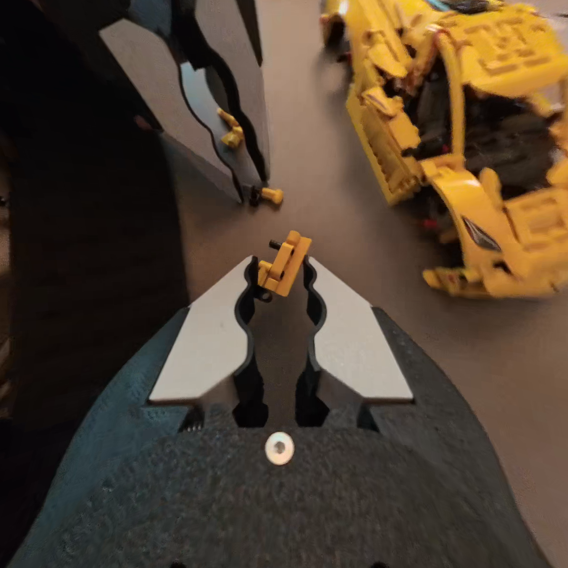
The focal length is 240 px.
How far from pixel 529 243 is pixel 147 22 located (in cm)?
24.4

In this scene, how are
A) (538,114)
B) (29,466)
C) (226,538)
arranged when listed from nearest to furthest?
(226,538) → (29,466) → (538,114)

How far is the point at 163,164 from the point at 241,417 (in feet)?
0.615

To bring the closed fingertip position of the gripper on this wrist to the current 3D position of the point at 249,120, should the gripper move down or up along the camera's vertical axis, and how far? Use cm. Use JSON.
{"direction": "up", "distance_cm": 8.8}

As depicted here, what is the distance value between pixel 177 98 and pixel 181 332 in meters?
0.126

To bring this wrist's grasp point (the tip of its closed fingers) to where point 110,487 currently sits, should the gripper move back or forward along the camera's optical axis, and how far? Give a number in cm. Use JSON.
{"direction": "back", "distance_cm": 10.8}

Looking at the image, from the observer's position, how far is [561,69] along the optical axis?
13.4 cm

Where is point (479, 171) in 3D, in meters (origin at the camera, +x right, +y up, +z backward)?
(0.123, 0.071, -0.150)

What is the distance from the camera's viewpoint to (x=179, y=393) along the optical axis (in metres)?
0.064

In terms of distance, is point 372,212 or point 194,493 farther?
point 372,212

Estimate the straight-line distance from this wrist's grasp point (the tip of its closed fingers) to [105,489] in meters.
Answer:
0.125

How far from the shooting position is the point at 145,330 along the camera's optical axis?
0.141 m

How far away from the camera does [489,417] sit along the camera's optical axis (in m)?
0.156

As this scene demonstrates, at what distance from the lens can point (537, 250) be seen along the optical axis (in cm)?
14.3

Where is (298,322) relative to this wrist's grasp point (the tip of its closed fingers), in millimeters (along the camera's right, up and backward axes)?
(11, -42, -13)

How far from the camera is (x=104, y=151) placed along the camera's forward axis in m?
0.166

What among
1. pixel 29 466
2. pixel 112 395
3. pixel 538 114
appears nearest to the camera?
pixel 112 395

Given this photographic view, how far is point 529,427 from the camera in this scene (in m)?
0.155

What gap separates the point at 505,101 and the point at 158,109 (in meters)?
0.222

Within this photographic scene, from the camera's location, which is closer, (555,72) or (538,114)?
(555,72)

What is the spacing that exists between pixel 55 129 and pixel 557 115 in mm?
340

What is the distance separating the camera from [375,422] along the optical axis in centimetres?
5.8

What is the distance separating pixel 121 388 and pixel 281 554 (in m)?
0.054

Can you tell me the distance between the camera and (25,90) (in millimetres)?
172

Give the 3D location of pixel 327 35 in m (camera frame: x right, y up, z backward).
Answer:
(0.038, 0.220, -0.211)

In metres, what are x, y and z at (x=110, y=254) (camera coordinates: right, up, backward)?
(-0.109, 0.018, -0.150)

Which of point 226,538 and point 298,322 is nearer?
point 226,538
